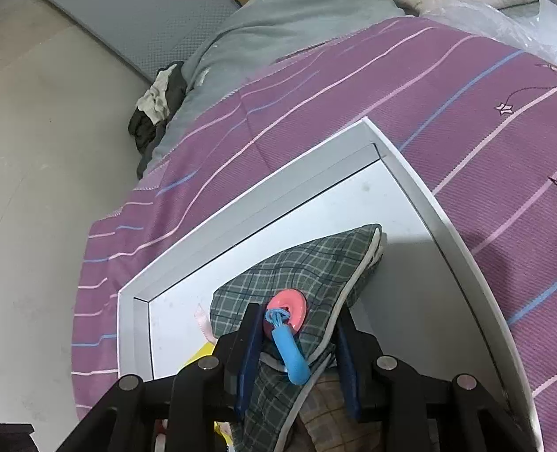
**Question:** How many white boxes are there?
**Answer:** There is one white box.

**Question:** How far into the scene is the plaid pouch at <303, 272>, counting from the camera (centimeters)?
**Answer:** around 12.3 cm

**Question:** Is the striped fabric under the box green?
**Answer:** No, it's purple.

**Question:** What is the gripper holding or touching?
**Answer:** A small pink and blue object

